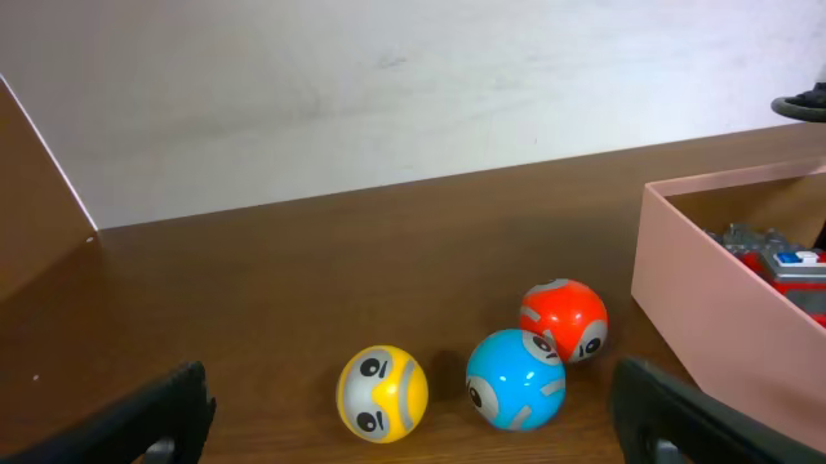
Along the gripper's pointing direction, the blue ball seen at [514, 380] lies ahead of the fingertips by 102 millimeters.
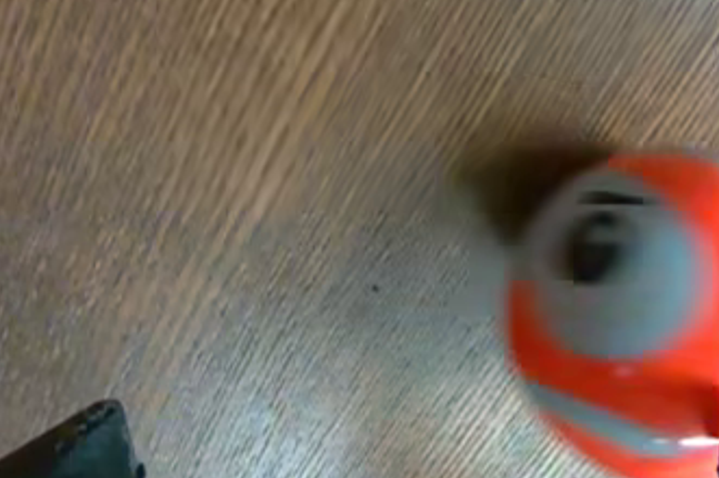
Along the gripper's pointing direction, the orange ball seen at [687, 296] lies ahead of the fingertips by 18 millimeters.
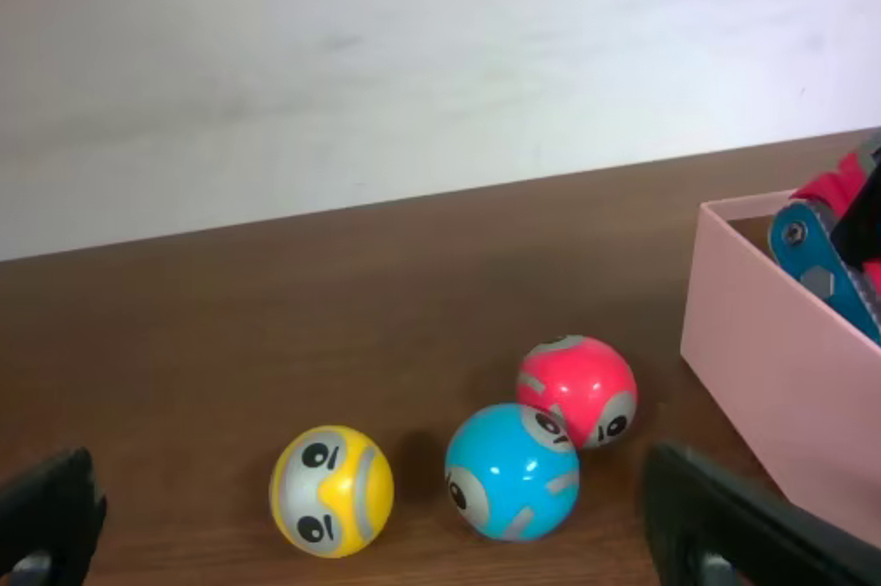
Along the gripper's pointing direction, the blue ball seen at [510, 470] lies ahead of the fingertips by 103 millimeters.
